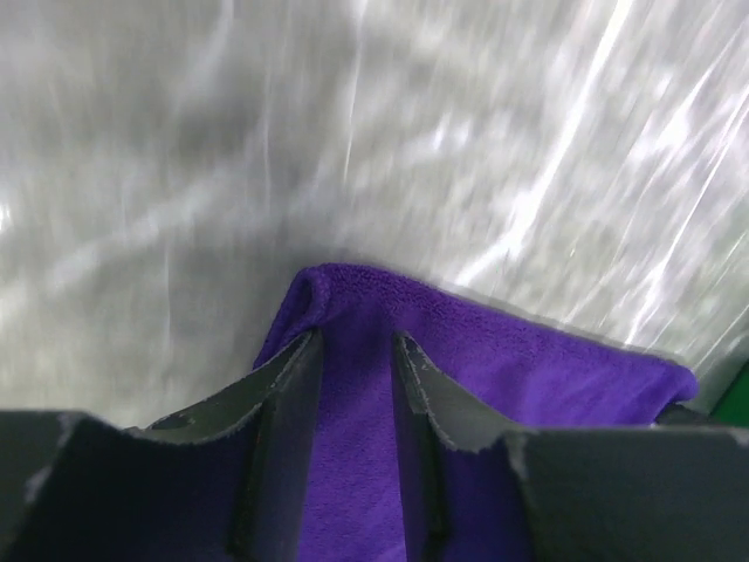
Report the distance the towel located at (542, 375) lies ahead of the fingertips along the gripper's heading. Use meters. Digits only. 0.025
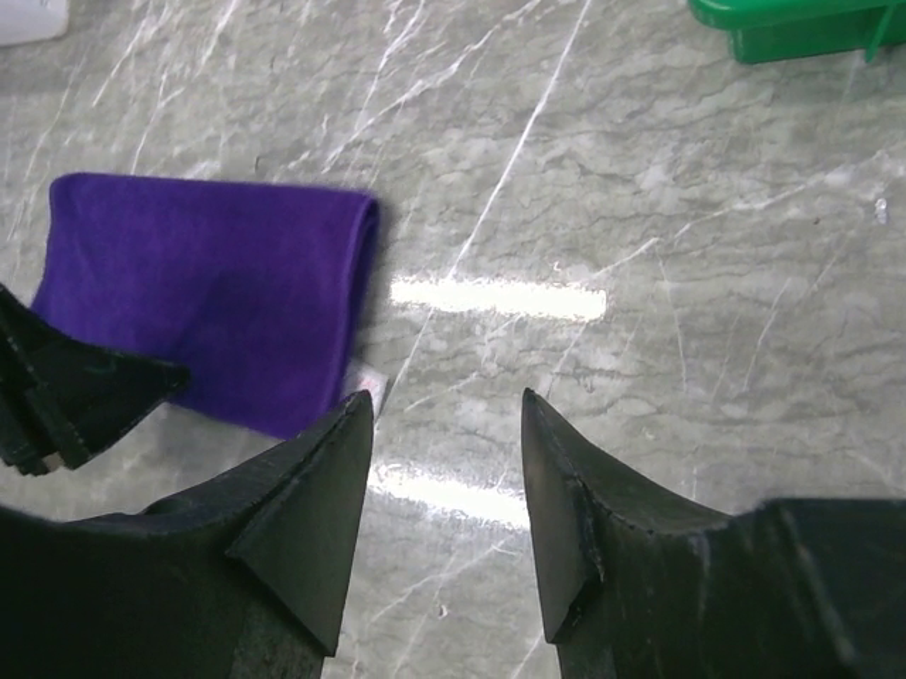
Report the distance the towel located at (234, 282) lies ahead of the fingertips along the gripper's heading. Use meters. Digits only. 0.166
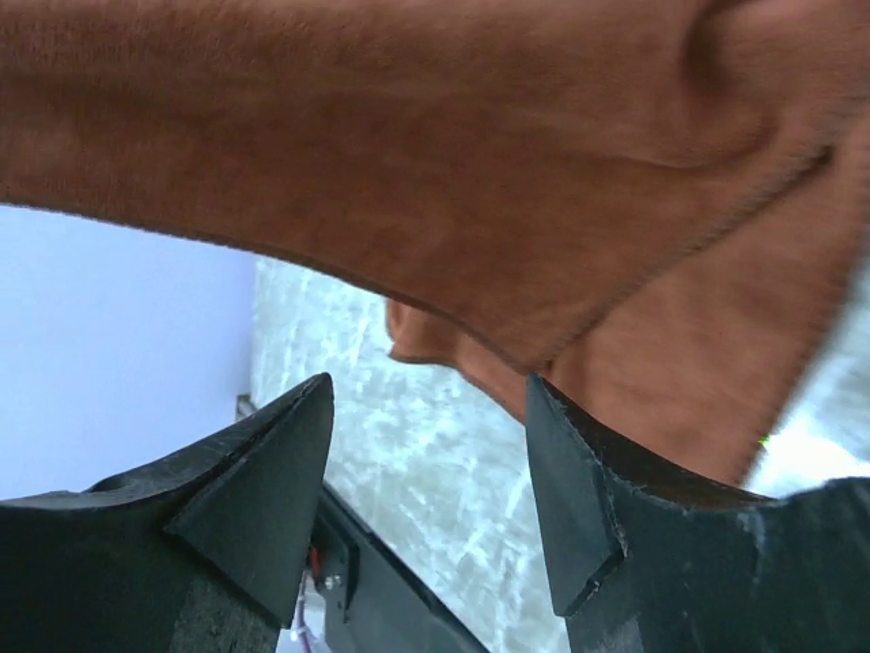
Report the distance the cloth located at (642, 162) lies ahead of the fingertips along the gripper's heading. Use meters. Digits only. 0.078
